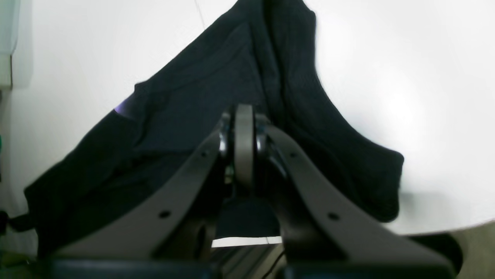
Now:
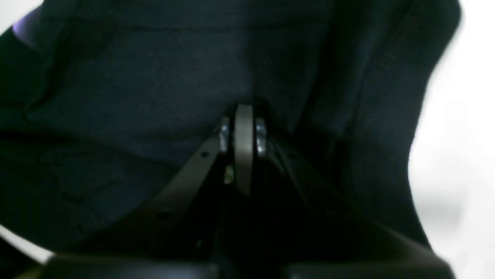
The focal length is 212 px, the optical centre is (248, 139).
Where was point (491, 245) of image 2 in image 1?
[410, 111]
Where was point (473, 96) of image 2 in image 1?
[356, 35]
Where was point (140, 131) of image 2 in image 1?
[196, 119]
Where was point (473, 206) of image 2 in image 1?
[386, 92]
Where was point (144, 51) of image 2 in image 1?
[192, 78]
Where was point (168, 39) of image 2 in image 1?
[203, 68]
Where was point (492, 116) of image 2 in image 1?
[370, 40]
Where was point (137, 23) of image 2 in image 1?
[187, 67]
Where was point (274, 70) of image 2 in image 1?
[255, 63]
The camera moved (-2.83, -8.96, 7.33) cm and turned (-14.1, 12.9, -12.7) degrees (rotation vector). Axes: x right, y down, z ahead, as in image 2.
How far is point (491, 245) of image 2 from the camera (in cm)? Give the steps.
Match in image 1: (410, 111)
Lens distortion: too large to triangulate
Depth by eye: about 10.0 cm
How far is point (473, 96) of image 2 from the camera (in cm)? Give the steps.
Match in image 1: (356, 35)
Lens distortion: too large to triangulate
Depth by eye: about 9.2 cm
